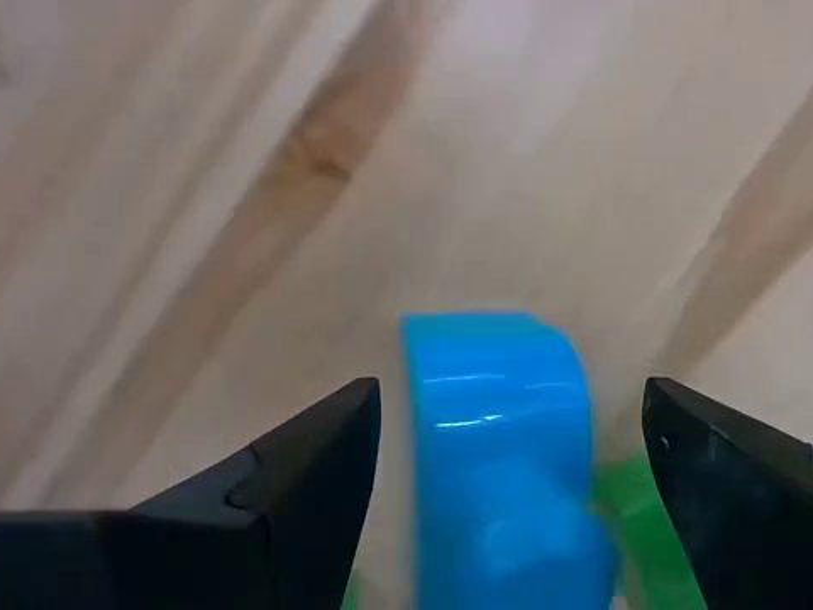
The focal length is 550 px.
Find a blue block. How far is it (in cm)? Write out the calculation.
Pixel: (495, 444)
Endpoints: (415, 466), (591, 457)
Size in the image = sqrt((591 - 415)^2 + (466 - 457)^2) = 176 px
True size: about 3.3 cm
Depth = focal length * true size / size in the image = 550 * 3.3 / 176 = 10.3 cm
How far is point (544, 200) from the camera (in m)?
0.13
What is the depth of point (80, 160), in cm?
10.8
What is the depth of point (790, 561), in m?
0.07
